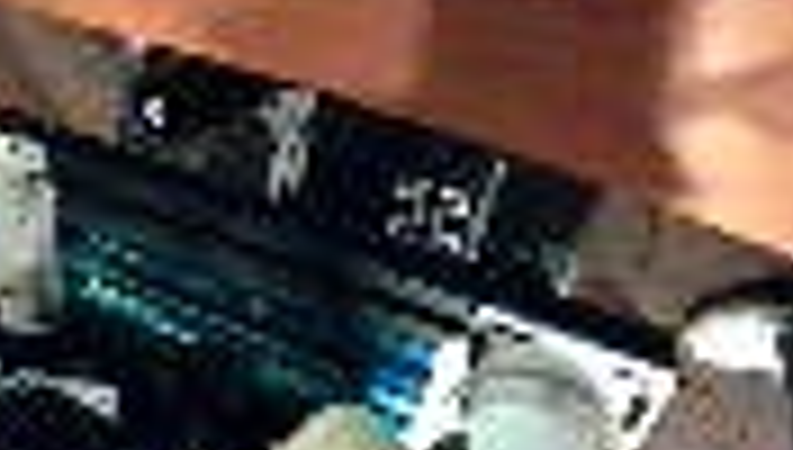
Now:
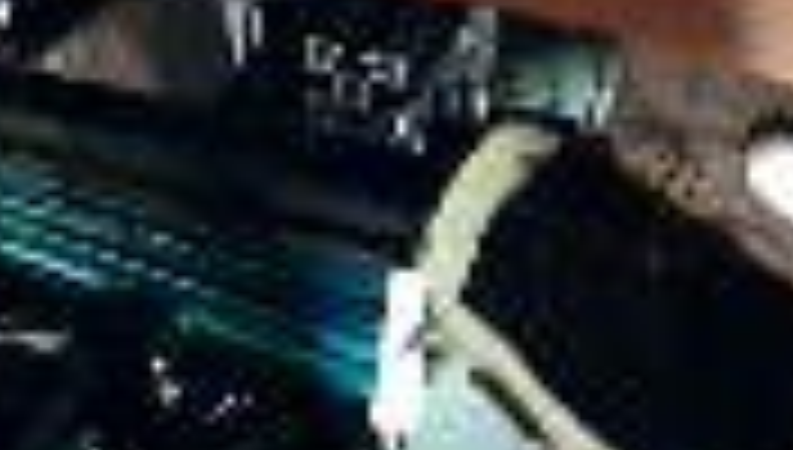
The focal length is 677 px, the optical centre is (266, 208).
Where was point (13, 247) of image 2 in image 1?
[112, 294]
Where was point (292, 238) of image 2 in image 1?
[371, 310]
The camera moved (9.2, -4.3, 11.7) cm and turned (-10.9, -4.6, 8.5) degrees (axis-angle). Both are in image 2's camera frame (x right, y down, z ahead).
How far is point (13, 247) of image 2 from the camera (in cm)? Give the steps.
Same point in image 1: (112, 294)
Lens distortion: too large to triangulate
Depth ≈ 44.7 cm
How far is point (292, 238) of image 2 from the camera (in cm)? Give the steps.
Same point in image 1: (371, 310)
Lens distortion: small
Corrected for the turn = (371, 310) rotated by (10.9, 4.6, -8.5) degrees = (431, 161)
Disparity in x = 431 − 292 = 139 px
Pixels from centre = 431 − 266 = 165 px
Depth = (focal length × move right − pixels from centre × move ahead) / disparity = (677 × 9.2 − 165 × 11.7) / 139 = (6228.4 − 1930.5) / 139 = 4297.9 / 139 = 30.9 cm
